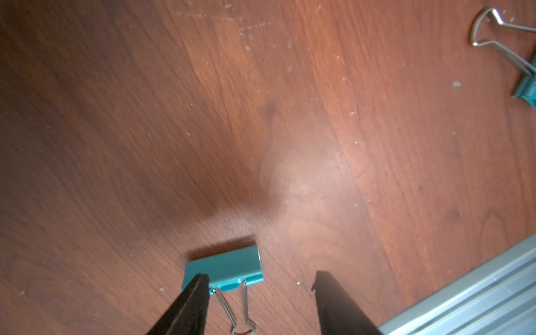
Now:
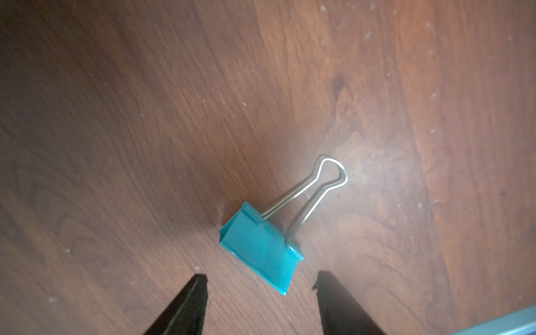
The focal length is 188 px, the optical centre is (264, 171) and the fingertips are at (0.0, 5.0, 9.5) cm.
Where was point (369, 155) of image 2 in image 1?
[307, 168]
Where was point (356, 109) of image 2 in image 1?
[290, 131]
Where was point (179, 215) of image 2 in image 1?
[137, 242]
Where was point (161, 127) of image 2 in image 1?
[110, 161]
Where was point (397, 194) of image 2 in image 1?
[336, 198]
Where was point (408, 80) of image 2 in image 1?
[329, 103]
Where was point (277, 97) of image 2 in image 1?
[217, 126]
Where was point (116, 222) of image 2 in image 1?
[73, 256]
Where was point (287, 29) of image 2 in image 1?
[219, 67]
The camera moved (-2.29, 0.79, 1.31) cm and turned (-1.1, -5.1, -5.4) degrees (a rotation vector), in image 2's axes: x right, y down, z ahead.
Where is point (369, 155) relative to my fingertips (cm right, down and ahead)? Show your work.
Same point in image 1: (307, 168)
Lens distortion: small
With the camera's turn undone = (307, 168) rotated by (1.1, 5.1, 5.4) degrees = (325, 169)
Parallax in x = 325 - 369 = -44 px
Pixels from centre = 325 - 264 = 61 px
Depth = (focal length * move right - pixels from centre * move ahead) / parallax = (188 * (-2.29) - 61 * 1.31) / (-44) = (-430.52 - 79.91) / (-44) = -510.43 / (-44) = 11.6 cm
Right of the camera = (x - centre x) * depth / focal length = (369 - 264) * 11.6 / 188 = 6.5 cm
Down from the camera = (y - centre y) * depth / focal length = (155 - 171) * 11.6 / 188 = -1.0 cm
Offset = (right, down, depth) - fingertips = (6.5, -1.0, 11.6) - (0.0, 5.0, 9.5) = (6.5, -6.0, 2.1) cm
Between the fingers? no
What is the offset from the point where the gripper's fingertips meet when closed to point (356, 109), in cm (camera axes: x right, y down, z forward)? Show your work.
Same point in image 1: (290, 131)
Lens distortion: small
With the camera's turn undone = (290, 131) rotated by (1.1, 5.1, 5.4) degrees = (311, 130)
Parallax in x = 311 - 356 = -45 px
Pixels from centre = 311 - 264 = 47 px
Depth = (focal length * move right - pixels from centre * move ahead) / parallax = (188 * (-2.29) - 47 * 1.31) / (-45) = (-430.52 - 61.57) / (-45) = -492.09 / (-45) = 10.9 cm
Right of the camera ~ 5.4 cm
Down from the camera ~ -3.4 cm
Offset = (right, down, depth) - fingertips = (5.4, -3.4, 10.9) - (0.0, 5.0, 9.5) = (5.4, -8.4, 1.4) cm
Between the fingers? no
